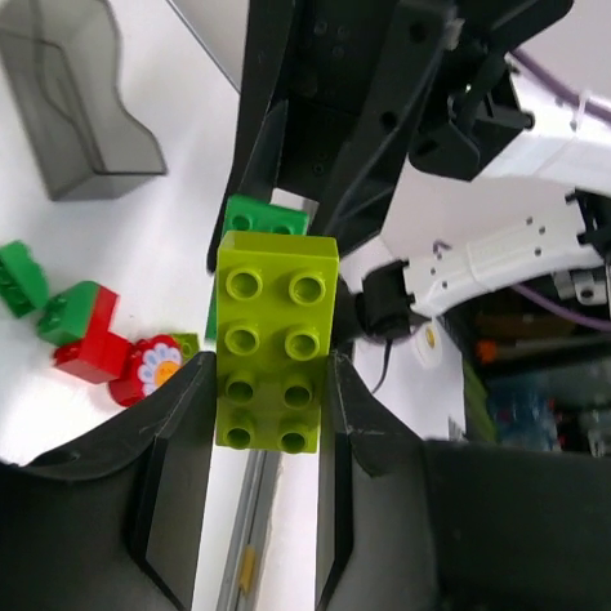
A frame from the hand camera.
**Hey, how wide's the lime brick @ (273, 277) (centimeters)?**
Width-wise, the lime brick @ (273, 277) comes in at 3.0 centimeters.

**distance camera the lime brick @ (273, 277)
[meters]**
From the lens, the lime brick @ (273, 277) is about 0.129 meters away.

